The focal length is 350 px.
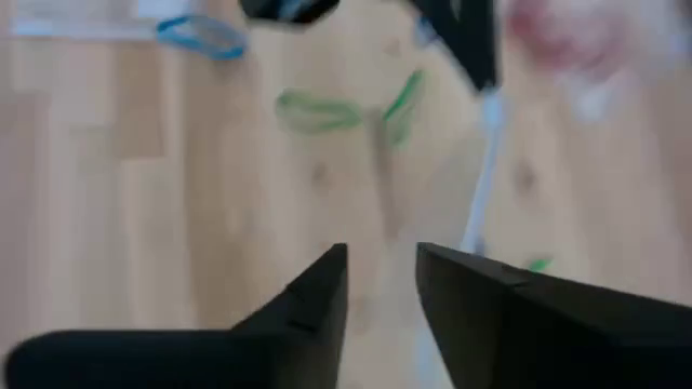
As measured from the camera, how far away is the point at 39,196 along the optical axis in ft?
0.955

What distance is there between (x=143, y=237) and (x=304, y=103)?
0.181 m

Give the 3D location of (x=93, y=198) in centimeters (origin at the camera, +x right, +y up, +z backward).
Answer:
(-21.6, -0.1, -29.4)

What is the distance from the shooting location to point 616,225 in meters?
0.324

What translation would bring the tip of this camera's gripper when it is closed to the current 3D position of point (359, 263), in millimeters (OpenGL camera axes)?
(0, -38, -192)

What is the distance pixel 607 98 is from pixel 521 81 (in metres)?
0.089

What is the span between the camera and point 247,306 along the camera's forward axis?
0.289 m

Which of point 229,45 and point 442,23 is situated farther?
point 229,45

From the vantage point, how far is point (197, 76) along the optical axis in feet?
1.044

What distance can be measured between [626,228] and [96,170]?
481 millimetres

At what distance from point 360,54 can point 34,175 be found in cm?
30.5

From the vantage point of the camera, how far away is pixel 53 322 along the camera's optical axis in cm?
27.5

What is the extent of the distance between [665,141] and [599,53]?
0.354 feet

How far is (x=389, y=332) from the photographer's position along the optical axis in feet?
0.962

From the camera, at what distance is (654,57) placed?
0.355 metres

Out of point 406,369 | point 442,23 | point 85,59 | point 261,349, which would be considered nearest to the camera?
point 261,349

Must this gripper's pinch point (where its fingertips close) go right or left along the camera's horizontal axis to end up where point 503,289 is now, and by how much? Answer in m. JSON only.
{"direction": "right", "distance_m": 0.020}

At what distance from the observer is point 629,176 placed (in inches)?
13.12

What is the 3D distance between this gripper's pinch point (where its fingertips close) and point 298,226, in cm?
20.1

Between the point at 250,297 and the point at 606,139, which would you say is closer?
the point at 250,297

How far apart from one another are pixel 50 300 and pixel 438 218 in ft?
1.076

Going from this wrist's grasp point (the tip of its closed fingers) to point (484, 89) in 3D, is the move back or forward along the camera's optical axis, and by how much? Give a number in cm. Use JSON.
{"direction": "forward", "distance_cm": 3.8}

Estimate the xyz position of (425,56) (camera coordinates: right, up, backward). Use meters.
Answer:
(0.075, 0.136, -0.337)

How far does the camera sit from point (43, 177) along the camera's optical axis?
0.964 feet

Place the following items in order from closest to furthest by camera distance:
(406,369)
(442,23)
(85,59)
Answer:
(442,23) → (406,369) → (85,59)

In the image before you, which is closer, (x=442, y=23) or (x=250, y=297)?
(x=442, y=23)

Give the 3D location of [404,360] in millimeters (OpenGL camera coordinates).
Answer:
(48, -136, -290)
